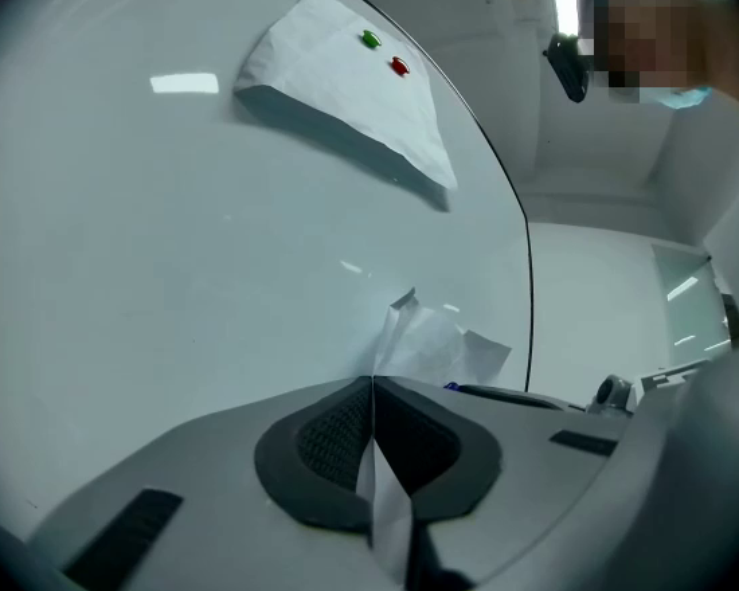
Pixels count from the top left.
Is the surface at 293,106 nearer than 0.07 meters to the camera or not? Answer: no
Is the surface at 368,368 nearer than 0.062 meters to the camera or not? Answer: no
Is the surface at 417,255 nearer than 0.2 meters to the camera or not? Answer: yes
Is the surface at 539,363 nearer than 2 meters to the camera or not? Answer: yes
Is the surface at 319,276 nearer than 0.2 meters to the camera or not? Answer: yes
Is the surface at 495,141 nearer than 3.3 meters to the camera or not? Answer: yes
